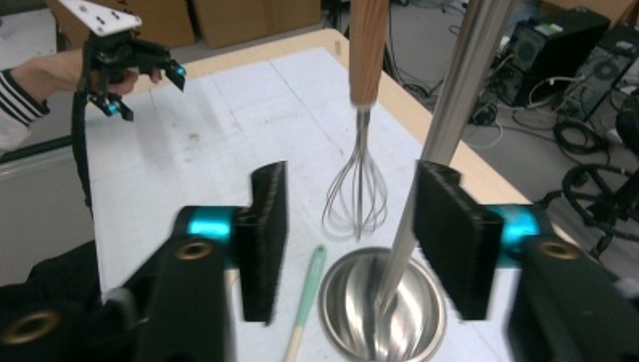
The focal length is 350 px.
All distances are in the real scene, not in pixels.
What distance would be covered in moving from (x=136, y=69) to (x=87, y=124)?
18.4cm

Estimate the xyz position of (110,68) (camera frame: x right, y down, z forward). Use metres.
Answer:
(-0.292, -0.157, 0.479)

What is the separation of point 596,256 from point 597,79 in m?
0.810

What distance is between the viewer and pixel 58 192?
1.323 meters

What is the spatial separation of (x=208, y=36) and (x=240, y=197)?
1.716 metres

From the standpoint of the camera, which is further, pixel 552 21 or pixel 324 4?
pixel 324 4

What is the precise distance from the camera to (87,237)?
120.4 centimetres

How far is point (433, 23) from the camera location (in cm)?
223.6

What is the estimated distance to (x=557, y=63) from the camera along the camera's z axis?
5.026 feet

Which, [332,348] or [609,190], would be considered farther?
[609,190]

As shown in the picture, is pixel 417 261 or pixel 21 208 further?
pixel 21 208

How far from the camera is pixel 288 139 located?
0.596 m

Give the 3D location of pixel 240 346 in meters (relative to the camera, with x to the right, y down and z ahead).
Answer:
(-0.086, 0.180, 0.380)

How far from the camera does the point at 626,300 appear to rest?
54 mm

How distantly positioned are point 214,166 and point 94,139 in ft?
0.758

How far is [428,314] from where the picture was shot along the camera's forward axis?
398 mm

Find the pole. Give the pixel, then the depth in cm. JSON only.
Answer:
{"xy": [448, 119], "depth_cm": 18.7}

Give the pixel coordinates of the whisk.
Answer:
(358, 187)

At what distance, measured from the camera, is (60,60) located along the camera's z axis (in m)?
0.491
